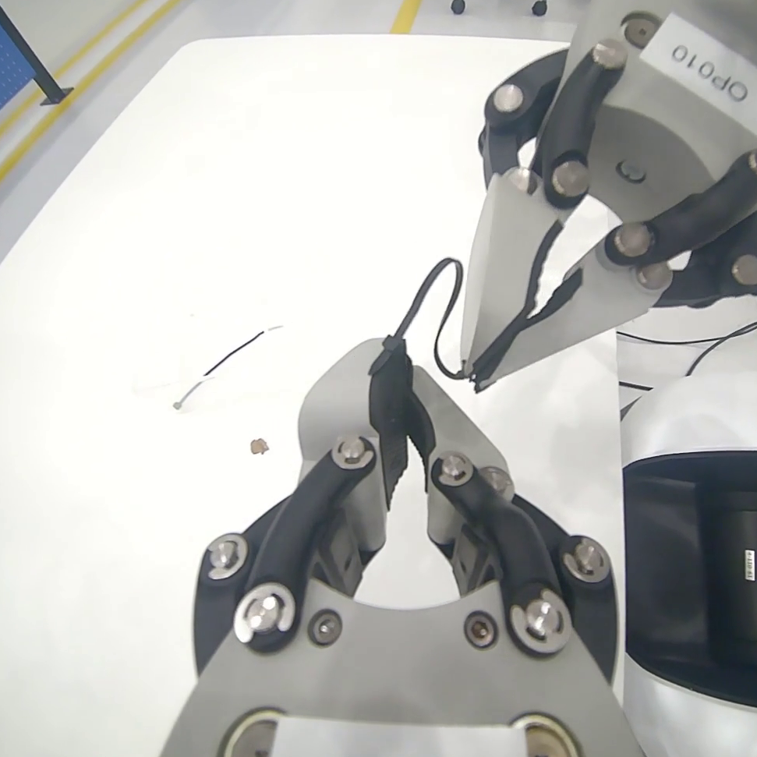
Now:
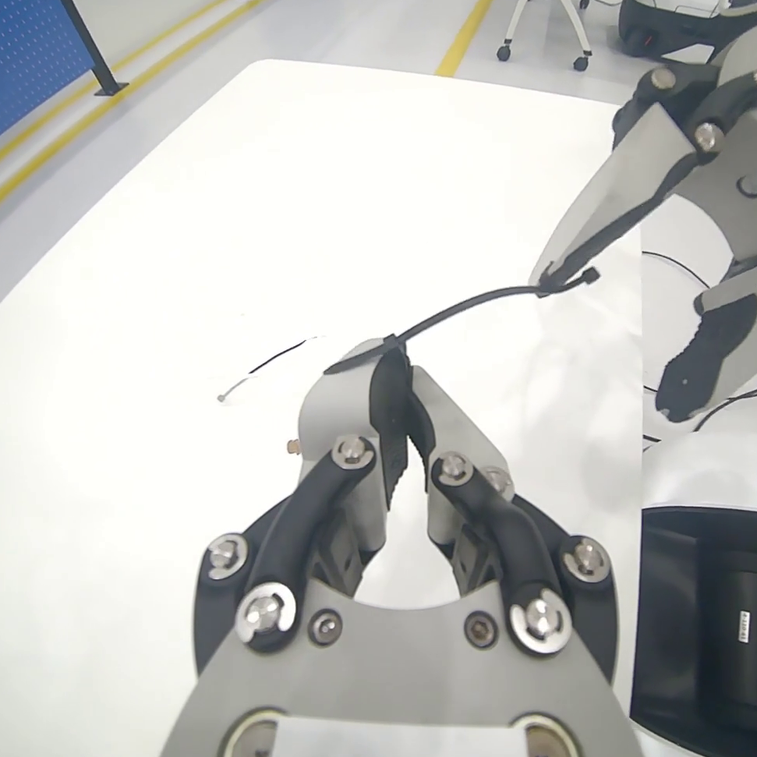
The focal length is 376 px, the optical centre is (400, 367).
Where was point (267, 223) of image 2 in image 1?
[210, 215]
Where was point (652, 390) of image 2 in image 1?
[639, 339]
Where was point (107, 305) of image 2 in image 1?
[56, 323]
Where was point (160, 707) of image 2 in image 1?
[151, 720]
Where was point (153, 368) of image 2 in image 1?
[108, 382]
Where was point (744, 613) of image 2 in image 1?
[749, 552]
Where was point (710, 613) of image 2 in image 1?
[714, 555]
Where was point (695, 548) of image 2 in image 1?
[693, 493]
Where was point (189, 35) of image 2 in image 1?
[129, 27]
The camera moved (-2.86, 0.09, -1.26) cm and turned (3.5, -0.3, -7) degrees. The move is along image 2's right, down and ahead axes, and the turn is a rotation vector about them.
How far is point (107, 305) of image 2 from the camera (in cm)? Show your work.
Match in image 1: (56, 323)
Lens distortion: too large to triangulate
Depth ~ 34.2 cm
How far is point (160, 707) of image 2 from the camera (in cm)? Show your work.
Match in image 1: (151, 720)
Lens distortion: too large to triangulate
Depth ~ 19.8 cm
